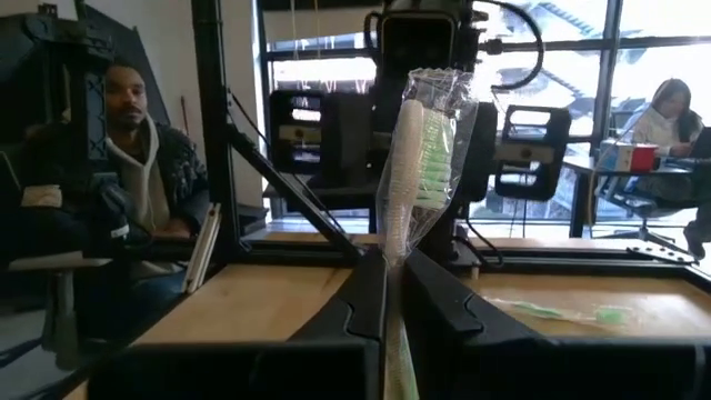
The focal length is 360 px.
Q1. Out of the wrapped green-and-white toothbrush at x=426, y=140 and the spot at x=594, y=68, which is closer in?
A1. wrapped green-and-white toothbrush at x=426, y=140

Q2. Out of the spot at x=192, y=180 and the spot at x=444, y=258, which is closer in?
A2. spot at x=444, y=258

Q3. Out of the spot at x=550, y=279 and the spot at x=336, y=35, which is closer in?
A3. spot at x=550, y=279

